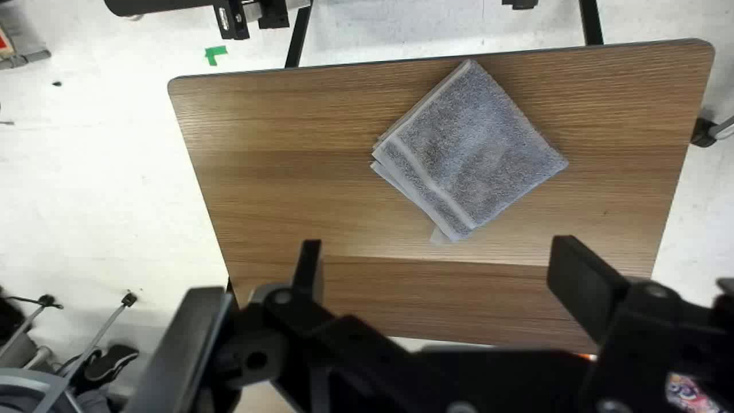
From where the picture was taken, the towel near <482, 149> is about 19 inches away.
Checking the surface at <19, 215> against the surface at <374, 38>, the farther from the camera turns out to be the surface at <19, 215>.
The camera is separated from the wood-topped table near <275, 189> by 24 inches.
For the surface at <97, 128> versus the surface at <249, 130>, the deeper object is the surface at <97, 128>.
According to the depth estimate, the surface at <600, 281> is 5 inches from the camera.
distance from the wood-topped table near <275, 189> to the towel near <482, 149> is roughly 12 inches
